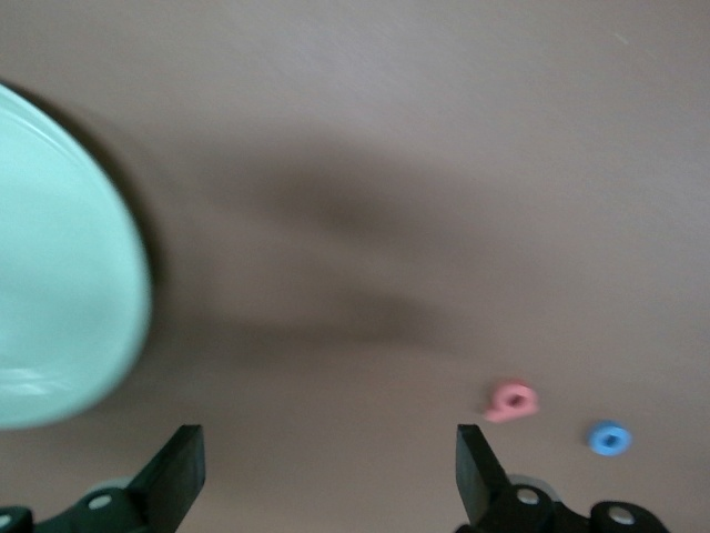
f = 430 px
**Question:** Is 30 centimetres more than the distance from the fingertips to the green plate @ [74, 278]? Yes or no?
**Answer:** Yes.

